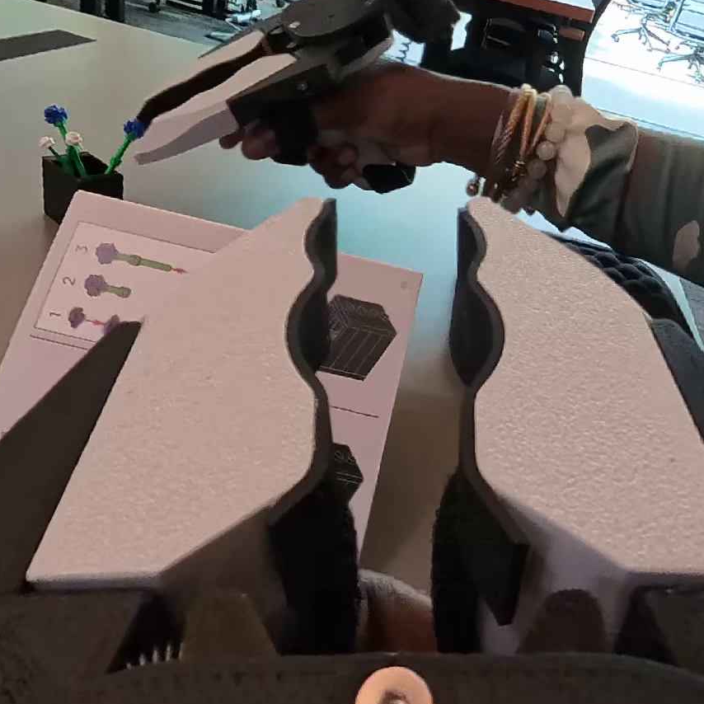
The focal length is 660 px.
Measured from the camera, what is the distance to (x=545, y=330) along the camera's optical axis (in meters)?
0.091

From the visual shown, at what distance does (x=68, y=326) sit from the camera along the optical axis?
0.216 metres

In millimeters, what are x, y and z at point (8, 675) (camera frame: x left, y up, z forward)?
(28, -26, 63)

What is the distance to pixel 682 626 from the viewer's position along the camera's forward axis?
61 millimetres

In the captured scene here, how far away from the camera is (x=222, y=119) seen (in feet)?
1.017

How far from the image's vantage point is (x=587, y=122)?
329mm

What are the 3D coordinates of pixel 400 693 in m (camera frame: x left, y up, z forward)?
(-0.004, -0.025, 0.056)

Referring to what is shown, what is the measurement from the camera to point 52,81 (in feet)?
1.759

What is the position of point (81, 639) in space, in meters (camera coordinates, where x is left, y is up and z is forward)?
(0.023, -0.024, 0.064)

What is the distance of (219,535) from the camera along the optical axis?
0.230ft

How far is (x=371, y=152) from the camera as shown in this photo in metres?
0.359

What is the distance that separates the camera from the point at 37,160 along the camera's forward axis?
0.413m
